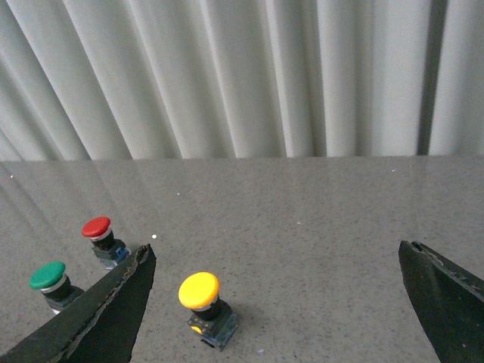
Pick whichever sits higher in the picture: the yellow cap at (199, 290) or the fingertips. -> the fingertips
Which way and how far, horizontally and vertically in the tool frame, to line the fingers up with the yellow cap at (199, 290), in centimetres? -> 4.7 cm to the left / 14.9 cm down
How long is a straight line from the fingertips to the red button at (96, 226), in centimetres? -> 36.8 cm
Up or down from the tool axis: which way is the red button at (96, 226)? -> down
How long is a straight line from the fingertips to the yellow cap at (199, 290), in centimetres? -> 19.2 cm
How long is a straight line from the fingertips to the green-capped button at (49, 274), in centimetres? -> 33.5 cm
